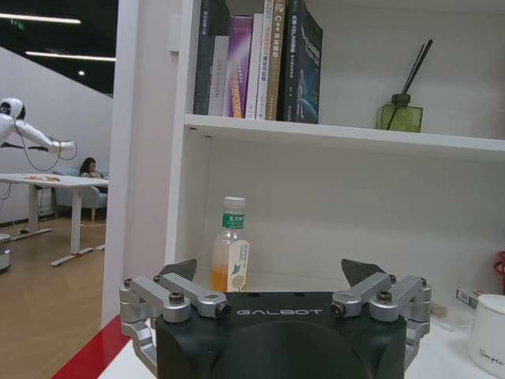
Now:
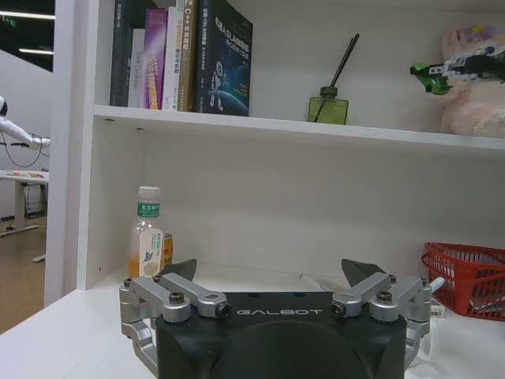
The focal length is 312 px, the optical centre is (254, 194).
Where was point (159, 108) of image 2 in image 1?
[243, 116]
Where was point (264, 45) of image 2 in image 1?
[334, 51]
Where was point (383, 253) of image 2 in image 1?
[452, 262]
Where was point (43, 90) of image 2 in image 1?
[54, 93]
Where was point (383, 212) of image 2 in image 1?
[452, 220]
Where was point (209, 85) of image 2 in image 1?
[296, 94]
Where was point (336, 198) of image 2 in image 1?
[405, 206]
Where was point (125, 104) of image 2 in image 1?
[207, 112]
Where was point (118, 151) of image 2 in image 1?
[195, 160]
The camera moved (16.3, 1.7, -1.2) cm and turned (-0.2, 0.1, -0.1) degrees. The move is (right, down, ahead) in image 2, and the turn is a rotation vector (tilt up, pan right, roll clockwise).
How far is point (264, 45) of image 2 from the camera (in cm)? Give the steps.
Match in image 1: (334, 51)
Lens distortion: small
Corrected for the turn = (334, 51) rotated by (0.2, -0.1, 0.1) degrees = (334, 50)
Shift in x = 334 - 264 = 70 px
Pixels from centre = 334 - 254 = 80 px
Depth = (focal length × move right - pixels from centre × move ahead) / shift = (312 × 16.3 - 80 × (-1.2)) / 70 = (5085.6 - (-96)) / 70 = 5181.6 / 70 = 74.0 cm
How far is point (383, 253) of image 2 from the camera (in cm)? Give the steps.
Match in image 1: (452, 262)
Lens distortion: small
Corrected for the turn = (452, 262) rotated by (0.2, -0.1, 0.1) degrees = (451, 261)
Shift in x = 451 - 383 = 68 px
Pixels from centre = 451 - 254 = 197 px
Depth = (focal length × move right - pixels from centre × move ahead) / shift = (312 × 16.3 - 197 × (-1.2)) / 68 = (5085.6 - (-236.4)) / 68 = 5322 / 68 = 78.3 cm
